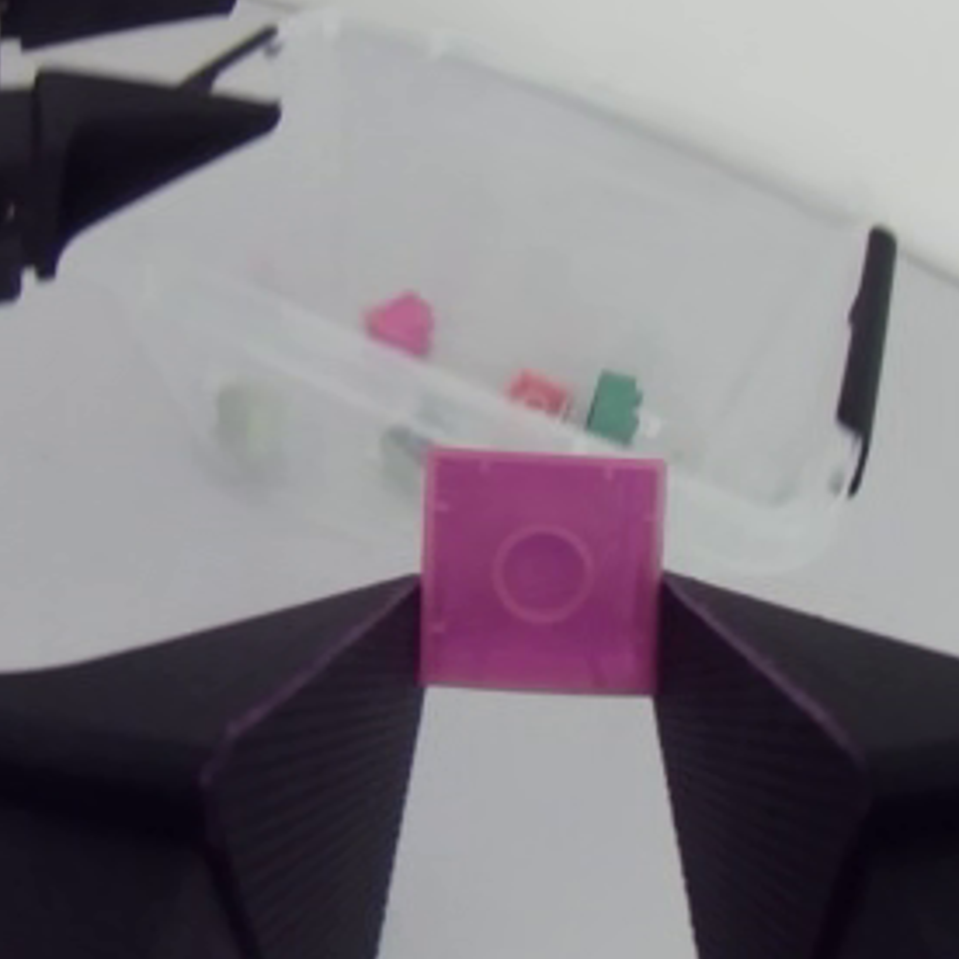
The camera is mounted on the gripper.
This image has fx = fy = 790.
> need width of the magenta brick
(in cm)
2.8 cm
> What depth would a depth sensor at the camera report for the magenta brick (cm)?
9.0 cm
